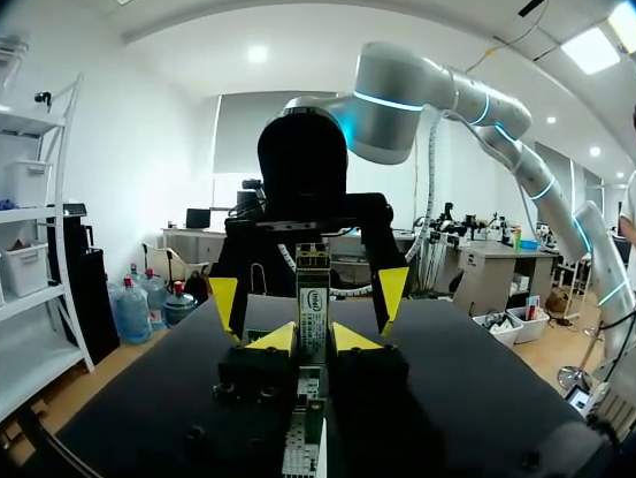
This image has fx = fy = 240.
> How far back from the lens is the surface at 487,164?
267.6 cm
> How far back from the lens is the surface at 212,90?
260.1 cm
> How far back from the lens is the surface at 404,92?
24.1 cm
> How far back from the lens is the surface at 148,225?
214.4 cm
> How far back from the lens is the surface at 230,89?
264.9 cm
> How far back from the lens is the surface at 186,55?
166.9 cm
